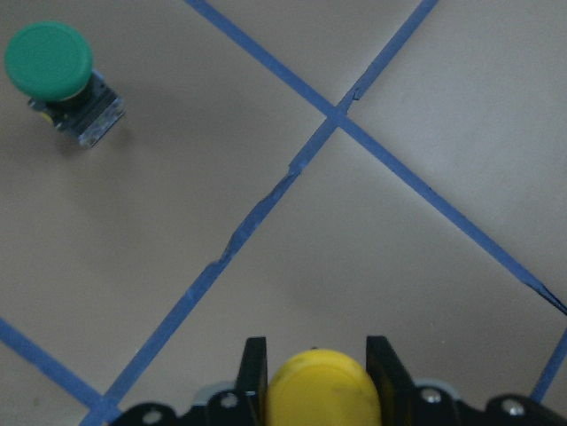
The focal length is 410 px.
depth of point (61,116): 21.8 centimeters.
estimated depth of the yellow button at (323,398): 13.2 centimeters.
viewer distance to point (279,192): 28.0 centimeters.
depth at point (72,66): 18.8 centimeters.
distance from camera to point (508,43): 33.0 centimeters.
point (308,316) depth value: 27.3 centimeters.
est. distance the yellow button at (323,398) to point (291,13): 26.4 centimeters.
